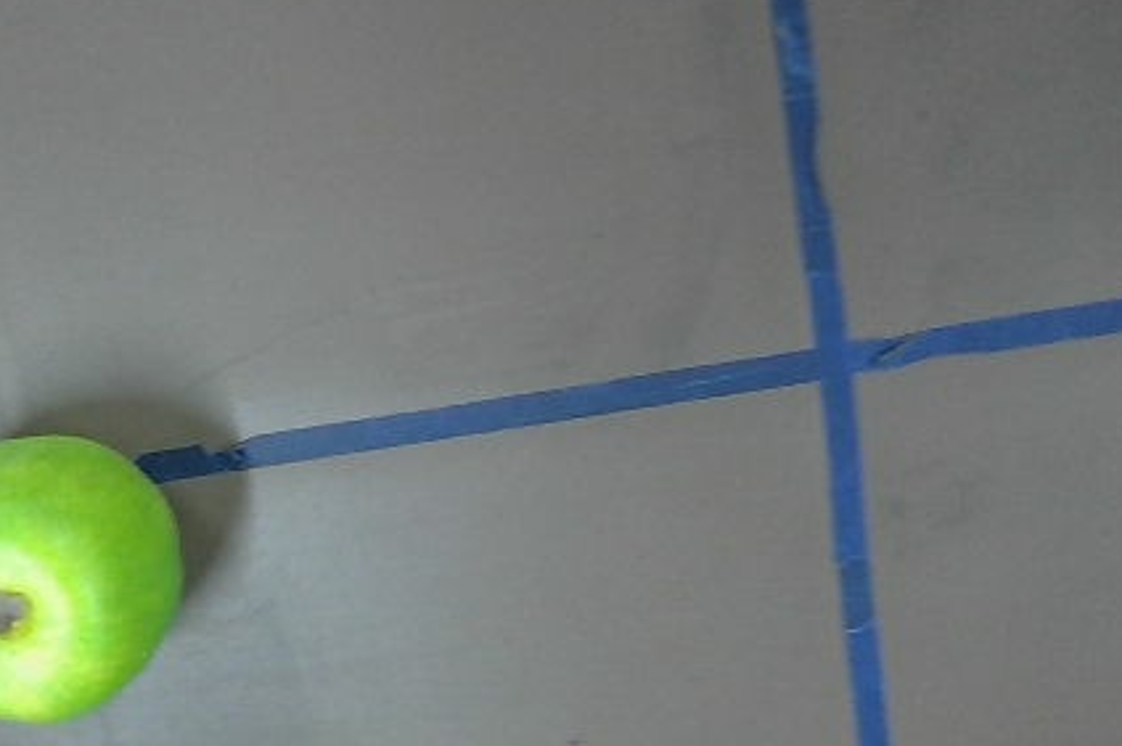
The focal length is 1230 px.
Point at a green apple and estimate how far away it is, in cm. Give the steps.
Position in the image: (35, 548)
Opposite edges: (34, 437), (34, 720)
Apparent size = 720 − 437 = 283 px
Actual size ≈ 7.7 cm
Distance = focal length × actual size / apparent size = 1230 × 7.7 / 283 = 33.5 cm
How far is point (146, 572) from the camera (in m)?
0.335
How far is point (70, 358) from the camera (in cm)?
36.8
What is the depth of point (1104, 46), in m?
0.336
